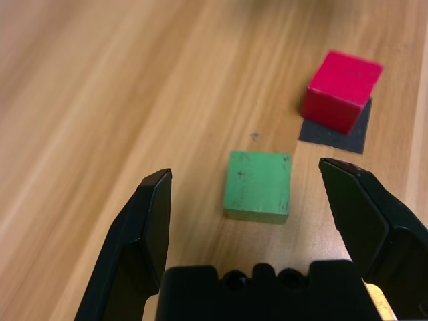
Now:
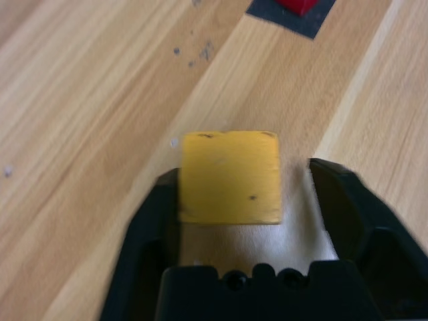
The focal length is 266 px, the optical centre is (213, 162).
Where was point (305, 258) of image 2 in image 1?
out of view
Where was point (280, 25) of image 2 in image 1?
[331, 146]
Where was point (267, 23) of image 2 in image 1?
[319, 146]
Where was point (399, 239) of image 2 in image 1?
on the gripper
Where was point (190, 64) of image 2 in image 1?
hidden
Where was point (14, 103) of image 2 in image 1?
hidden
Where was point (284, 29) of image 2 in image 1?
[335, 149]
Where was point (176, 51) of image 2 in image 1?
hidden
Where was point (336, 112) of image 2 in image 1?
hidden
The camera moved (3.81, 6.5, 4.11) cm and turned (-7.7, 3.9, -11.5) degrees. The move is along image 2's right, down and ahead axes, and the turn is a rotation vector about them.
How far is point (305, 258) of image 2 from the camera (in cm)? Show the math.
In image 1: out of view, so can't triangulate
Depth by eye ≈ 12.6 cm
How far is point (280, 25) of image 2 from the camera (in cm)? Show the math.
In image 1: (331, 146)
Lens distortion: small
With the camera's turn undone = (331, 146) rotated by (7.7, -3.9, 11.5) degrees = (316, 133)
Disparity in y = 133 - 25 = 108 px
Pixels from centre = 133 - 162 = -29 px
Depth = (focal length × move down - pixels from centre × move ahead) / disparity = (266 × 6.5 - (-29) × 4.11) / 108 = (1729 - (-119.19)) / 108 = 1848.19 / 108 = 17.1 cm
